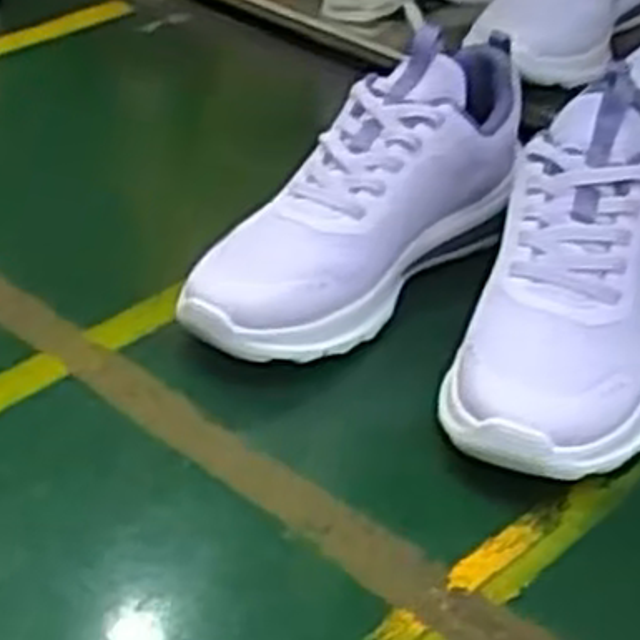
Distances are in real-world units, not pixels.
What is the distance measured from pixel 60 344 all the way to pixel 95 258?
23.51 inches

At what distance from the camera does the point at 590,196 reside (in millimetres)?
620

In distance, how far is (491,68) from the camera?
727 millimetres

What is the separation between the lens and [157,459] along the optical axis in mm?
583

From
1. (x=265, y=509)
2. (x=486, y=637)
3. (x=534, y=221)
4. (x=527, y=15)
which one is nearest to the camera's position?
(x=486, y=637)

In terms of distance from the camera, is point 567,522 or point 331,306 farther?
point 331,306

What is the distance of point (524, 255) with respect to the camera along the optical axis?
61.2cm

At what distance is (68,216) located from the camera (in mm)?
1223

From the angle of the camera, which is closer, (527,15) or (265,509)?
(265,509)

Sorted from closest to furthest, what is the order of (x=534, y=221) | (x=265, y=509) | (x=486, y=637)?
1. (x=486, y=637)
2. (x=265, y=509)
3. (x=534, y=221)

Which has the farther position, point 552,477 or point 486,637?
point 552,477

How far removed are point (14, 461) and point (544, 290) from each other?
0.872ft

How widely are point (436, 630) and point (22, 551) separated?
17.8 centimetres

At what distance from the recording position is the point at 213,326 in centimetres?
61.4

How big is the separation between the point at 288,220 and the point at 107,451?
0.525 ft

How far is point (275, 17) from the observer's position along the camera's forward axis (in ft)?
3.194

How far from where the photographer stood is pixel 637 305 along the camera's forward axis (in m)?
0.607

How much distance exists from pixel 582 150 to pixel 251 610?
0.289 meters

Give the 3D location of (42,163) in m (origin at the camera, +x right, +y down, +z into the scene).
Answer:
(-0.273, -0.153, 1.210)

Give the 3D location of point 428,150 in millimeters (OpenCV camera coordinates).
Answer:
(57, -89, 660)

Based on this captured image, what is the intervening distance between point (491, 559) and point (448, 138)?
23.4cm

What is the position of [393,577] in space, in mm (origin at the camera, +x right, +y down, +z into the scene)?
(31, 110, 533)

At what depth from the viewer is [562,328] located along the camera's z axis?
23.30 inches
